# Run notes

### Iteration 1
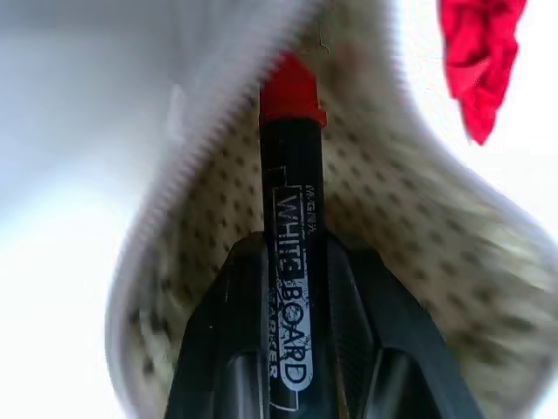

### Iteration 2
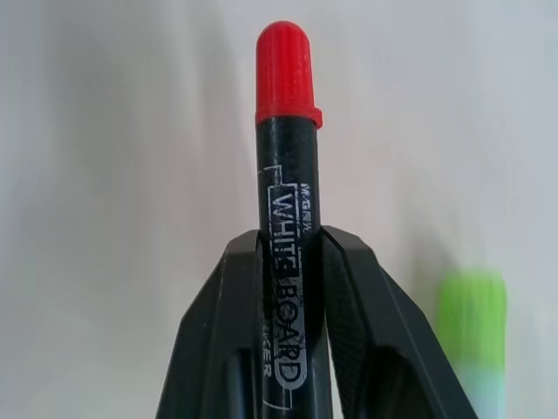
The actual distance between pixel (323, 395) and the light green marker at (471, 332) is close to 12 centimeters.
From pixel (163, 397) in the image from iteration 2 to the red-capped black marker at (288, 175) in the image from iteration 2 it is 6 centimeters.
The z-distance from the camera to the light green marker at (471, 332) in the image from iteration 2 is 17 centimeters.
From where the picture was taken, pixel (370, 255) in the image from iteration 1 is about 7 centimeters away.
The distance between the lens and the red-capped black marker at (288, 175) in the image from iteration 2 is 9 centimeters.
